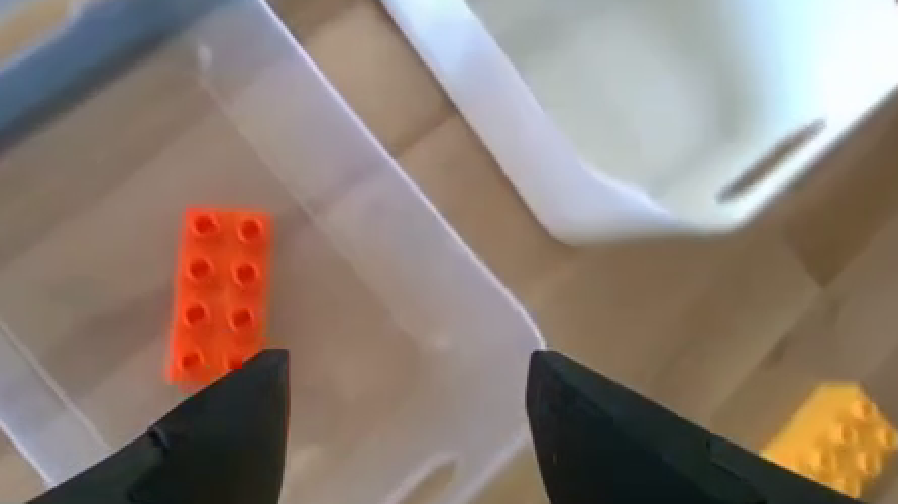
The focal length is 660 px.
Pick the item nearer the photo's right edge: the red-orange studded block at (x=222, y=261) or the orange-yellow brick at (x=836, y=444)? The orange-yellow brick.
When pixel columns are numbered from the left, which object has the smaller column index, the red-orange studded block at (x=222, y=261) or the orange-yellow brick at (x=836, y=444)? The red-orange studded block.
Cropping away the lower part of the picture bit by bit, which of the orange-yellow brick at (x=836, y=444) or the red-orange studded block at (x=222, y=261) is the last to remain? The red-orange studded block.
